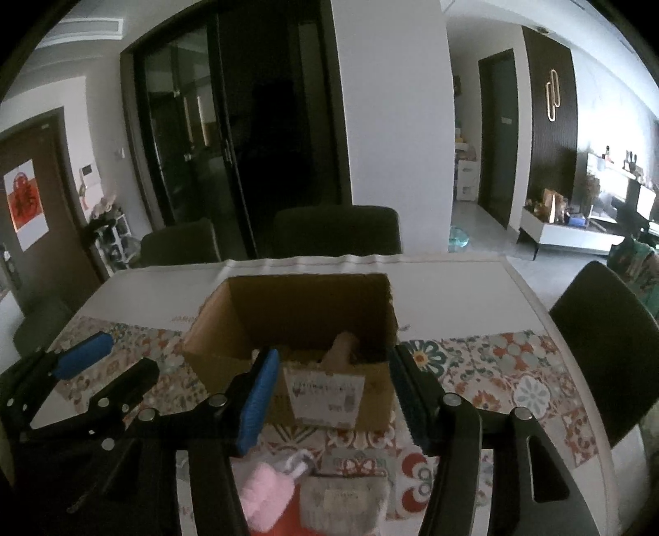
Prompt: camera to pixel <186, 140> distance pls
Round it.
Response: 133cm

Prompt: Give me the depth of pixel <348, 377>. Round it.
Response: 21cm

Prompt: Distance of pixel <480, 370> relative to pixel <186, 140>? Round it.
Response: 196cm

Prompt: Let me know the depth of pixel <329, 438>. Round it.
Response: 29cm

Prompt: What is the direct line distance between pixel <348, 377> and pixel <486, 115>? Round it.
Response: 368cm

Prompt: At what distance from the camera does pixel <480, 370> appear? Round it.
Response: 34cm

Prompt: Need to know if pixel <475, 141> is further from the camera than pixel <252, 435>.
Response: yes

